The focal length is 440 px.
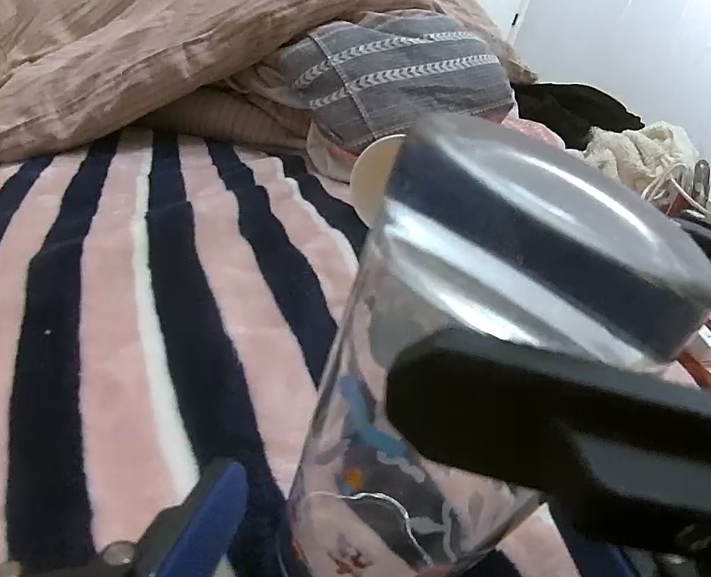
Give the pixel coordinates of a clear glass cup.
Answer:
(363, 515)

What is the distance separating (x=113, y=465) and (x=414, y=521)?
114 mm

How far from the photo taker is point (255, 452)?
0.157m

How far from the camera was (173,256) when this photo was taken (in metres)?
0.250

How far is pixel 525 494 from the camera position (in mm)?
68

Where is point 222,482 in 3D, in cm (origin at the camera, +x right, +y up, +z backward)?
(-3.3, -4.5, -9.6)

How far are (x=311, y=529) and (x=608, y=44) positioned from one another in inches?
126.34

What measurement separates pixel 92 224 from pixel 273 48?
1.047 feet

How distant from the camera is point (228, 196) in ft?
1.131

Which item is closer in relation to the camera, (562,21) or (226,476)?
(226,476)

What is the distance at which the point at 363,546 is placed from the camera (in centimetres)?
8.7

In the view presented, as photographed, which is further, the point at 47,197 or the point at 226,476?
the point at 47,197

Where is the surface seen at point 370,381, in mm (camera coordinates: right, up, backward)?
(2, -15, -72)

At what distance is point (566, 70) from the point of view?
258.6 centimetres

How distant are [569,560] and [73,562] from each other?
0.186 meters

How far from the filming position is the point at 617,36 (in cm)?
217.8

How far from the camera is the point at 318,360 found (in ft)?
0.707
